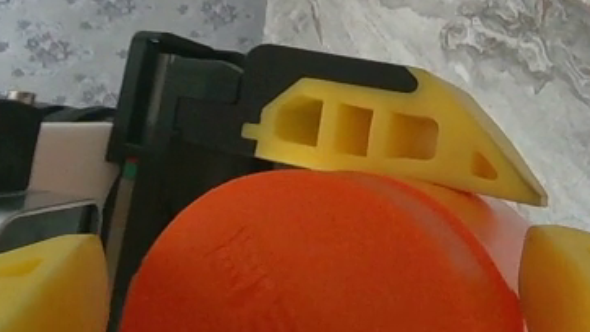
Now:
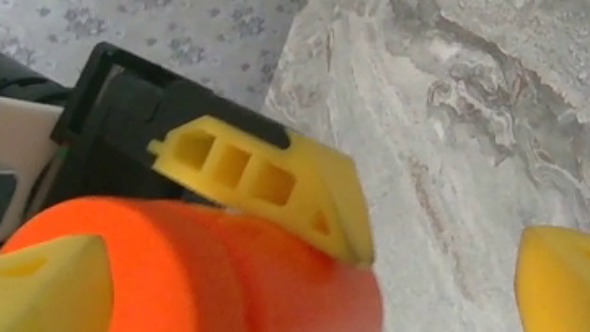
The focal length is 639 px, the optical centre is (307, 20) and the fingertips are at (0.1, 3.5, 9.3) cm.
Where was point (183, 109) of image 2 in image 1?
[273, 78]
